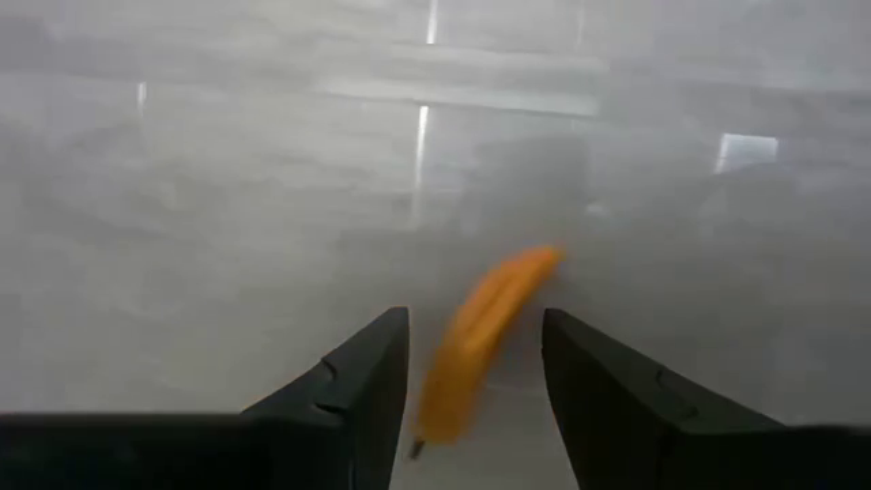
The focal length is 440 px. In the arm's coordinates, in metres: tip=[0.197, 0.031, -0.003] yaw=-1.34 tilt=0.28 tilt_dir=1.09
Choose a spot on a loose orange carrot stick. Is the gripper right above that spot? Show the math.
Loose orange carrot stick: pixel (483, 342)
Where the gripper would land: (479, 320)
Offset right in the image ~ 0.002 m
Offset up in the image ~ -0.006 m
Image right, in the arm's axes = (cos(yaw), sin(yaw)) = (cos(-1.34), sin(-1.34)) = (0.229, -0.973)
Image up, in the arm's axes = (-sin(yaw), cos(yaw)) = (0.973, 0.229)
Move = offset right * image right + offset up * image up = 0.002 * (0.229, -0.973) + (-0.006) * (0.973, 0.229) = (-0.005, -0.003) m
New position = tip + move = (0.197, 0.031) + (-0.005, -0.003) = (0.192, 0.028) m
Distance to move = sqrt((-0.005)**2 + (-0.003)**2) = 0.006 m
Lined up (within 0.02 m)? 0.006 < 0.02, so yes
